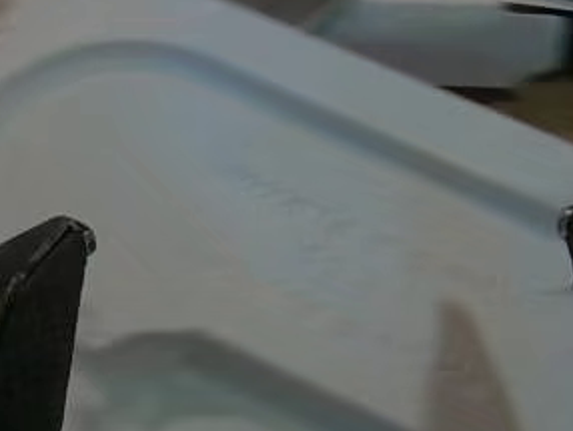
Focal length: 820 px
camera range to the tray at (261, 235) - 147 mm
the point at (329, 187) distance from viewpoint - 153 mm
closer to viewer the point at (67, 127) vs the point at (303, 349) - the point at (303, 349)
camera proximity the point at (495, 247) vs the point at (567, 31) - the point at (495, 247)
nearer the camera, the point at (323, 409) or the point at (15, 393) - the point at (15, 393)
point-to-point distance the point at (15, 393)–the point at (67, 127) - 86 mm
